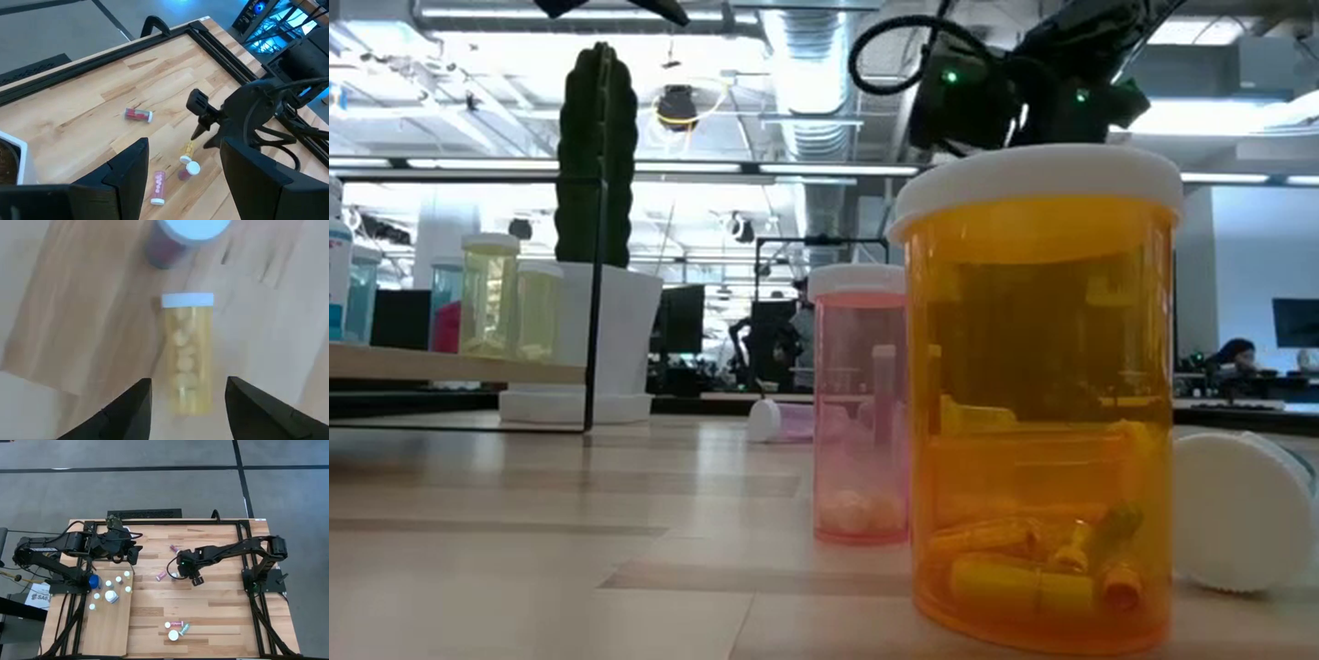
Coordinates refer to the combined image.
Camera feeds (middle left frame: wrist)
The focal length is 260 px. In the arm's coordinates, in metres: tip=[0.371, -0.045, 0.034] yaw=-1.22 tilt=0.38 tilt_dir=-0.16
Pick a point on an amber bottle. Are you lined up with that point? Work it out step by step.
Amber bottle: at (186, 354)
Spot straight below the gripper: (173, 375)
Offset right in the image ≈ 0.007 m
Offset up in the image ≈ 0.012 m
Image right, in the arm's axes = (cos(yaw), sin(yaw)) = (cos(-1.22), sin(-1.22)) = (0.344, -0.939)
Image up, in the arm's axes = (-sin(yaw), cos(yaw)) = (0.939, 0.344)
Move = offset right * image right + offset up * image up = 0.007 * (0.344, -0.939) + 0.012 * (0.939, 0.344) = (0.014, -0.002) m
Goal = tip + move = (0.371, -0.045) + (0.014, -0.002) = (0.385, -0.047) m
Length of the move = sqrt(0.014^2 + (-0.002)^2) = 0.014 m
Lined up (within 0.02 m)? 0.014 < 0.02, so yes
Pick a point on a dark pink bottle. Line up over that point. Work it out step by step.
Dark pink bottle: at (186, 226)
Spot straight below the gripper: (173, 375)
Offset right in the image ≈ -0.009 m (as if seen from straight overhead; perspective puts the point's pixel right of the landing spot)
Offset up in the image ≈ 0.058 m
Image right, in the arm's axes = (cos(yaw), sin(yaw)) = (cos(-1.22), sin(-1.22)) = (0.344, -0.939)
Image up, in the arm's axes = (-sin(yaw), cos(yaw)) = (0.939, 0.344)
Move = offset right * image right + offset up * image up = -0.009 * (0.344, -0.939) + 0.058 * (0.939, 0.344) = (0.051, 0.028) m
Goal = tip + move = (0.371, -0.045) + (0.051, 0.028) = (0.422, -0.017) m
Length of the move = sqrt(0.051^2 + 0.028^2) = 0.058 m
Lined up to begin with (within 0.02 m)? 0.058 >= 0.02, so no
